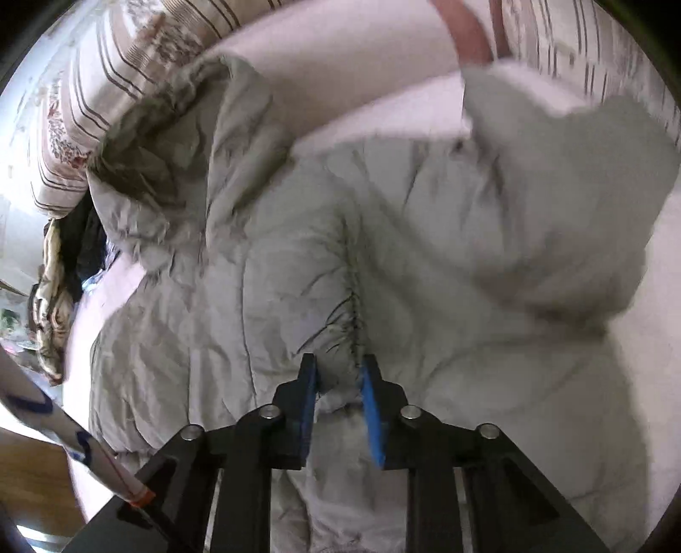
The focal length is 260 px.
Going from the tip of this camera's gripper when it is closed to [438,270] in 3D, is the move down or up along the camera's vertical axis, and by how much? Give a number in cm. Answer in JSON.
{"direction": "up", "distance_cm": 5.1}

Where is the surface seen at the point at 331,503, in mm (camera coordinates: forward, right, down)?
(110, -3, 115)

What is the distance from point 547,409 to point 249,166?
1.018ft

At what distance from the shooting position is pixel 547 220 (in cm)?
9.6

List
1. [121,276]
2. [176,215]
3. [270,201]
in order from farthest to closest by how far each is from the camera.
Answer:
[121,276]
[176,215]
[270,201]

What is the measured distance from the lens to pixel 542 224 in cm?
9.8

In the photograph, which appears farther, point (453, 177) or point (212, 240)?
point (212, 240)

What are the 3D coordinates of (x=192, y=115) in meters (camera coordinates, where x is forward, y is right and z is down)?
(0.259, -0.201, -0.250)

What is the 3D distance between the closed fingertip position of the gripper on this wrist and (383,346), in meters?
0.031

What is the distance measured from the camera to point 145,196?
0.259 metres

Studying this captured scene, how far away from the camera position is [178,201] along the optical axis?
29.6 centimetres

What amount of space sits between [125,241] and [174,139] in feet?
0.526

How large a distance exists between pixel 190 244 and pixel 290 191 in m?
0.133

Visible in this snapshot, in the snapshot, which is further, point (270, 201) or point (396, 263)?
point (270, 201)

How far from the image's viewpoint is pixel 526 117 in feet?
0.300

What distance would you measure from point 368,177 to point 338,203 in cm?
3.6

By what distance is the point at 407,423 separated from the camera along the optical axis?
7.2cm

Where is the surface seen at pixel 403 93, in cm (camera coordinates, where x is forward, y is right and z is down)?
(31.1, 10.5, -31.4)

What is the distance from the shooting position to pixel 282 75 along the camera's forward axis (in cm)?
27.7

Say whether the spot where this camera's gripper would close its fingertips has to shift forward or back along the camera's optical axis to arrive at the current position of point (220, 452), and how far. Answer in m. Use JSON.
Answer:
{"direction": "back", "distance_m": 0.064}

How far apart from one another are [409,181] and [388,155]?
0.043 m

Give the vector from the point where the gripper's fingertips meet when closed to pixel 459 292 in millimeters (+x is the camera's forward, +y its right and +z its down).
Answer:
(8, 69, -37)

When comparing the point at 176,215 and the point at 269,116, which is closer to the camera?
the point at 269,116

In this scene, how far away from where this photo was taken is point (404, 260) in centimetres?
16.3

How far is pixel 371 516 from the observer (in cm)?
9.8

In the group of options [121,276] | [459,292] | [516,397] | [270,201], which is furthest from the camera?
[121,276]

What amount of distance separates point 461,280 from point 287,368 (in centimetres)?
10.9
